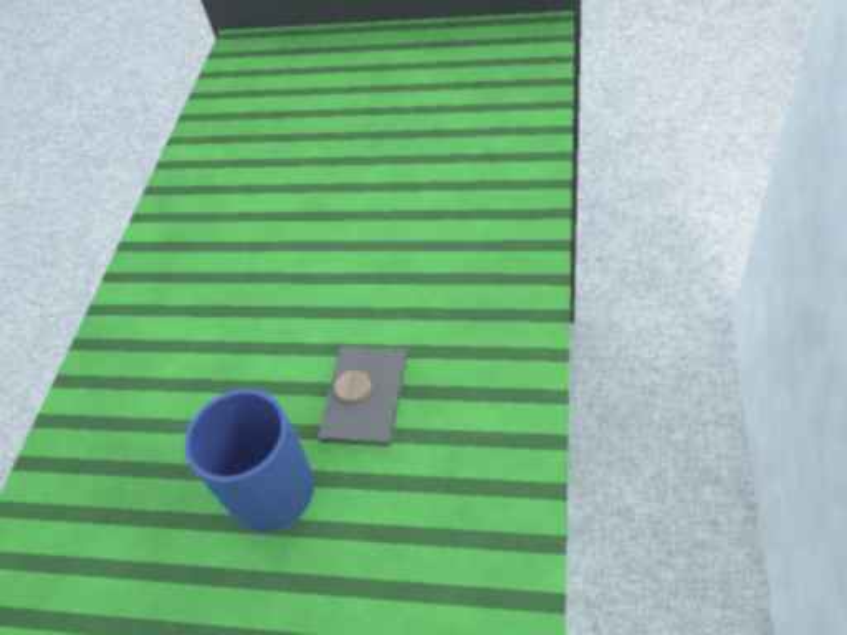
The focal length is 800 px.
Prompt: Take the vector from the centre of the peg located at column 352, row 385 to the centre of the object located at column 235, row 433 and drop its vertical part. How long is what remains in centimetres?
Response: 11.8

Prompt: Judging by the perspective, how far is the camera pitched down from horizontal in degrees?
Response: 51

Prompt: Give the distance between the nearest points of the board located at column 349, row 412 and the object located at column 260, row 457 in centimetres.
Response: 2.1

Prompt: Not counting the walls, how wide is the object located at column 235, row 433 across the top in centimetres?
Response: 7.4

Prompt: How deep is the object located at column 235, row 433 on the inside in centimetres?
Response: 9.9

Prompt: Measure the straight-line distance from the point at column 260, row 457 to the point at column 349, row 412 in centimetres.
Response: 9.0

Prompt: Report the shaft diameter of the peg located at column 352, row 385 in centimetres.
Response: 3.3

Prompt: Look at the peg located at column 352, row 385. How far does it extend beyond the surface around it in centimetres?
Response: 0.6

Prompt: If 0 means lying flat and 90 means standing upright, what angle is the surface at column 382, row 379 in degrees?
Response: 0

